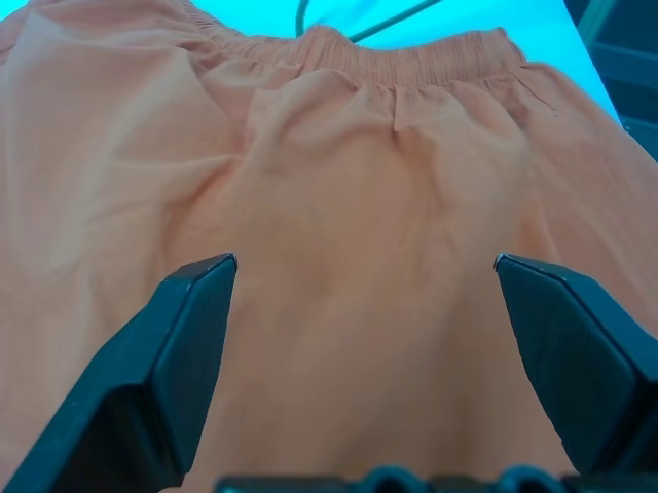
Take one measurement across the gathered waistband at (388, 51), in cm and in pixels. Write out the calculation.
Physical size ≈ 17.9 cm
Edges: (207, 35), (521, 64)
Apparent size = sqrt((521 - 207)^2 + (64 - 35)^2) = 315 px
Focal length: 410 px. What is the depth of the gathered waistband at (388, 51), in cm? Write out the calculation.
Distance = focal length * physical size / apparent size = 410 * 17.9 / 315 = 23.3 cm
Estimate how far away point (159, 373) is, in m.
0.061
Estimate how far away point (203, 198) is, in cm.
16.8
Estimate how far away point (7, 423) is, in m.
0.138
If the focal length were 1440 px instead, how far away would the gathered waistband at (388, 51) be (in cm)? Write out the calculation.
Distance = focal length * physical size / apparent size = 1440 * 17.9 / 315 = 81.8 cm
